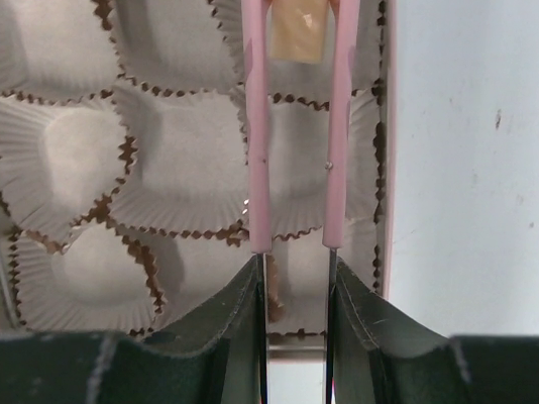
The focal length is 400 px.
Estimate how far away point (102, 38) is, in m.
0.167
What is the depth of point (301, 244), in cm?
19.5
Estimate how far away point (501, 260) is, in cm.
22.5
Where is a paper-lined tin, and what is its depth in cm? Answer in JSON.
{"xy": [61, 162], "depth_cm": 19.1}
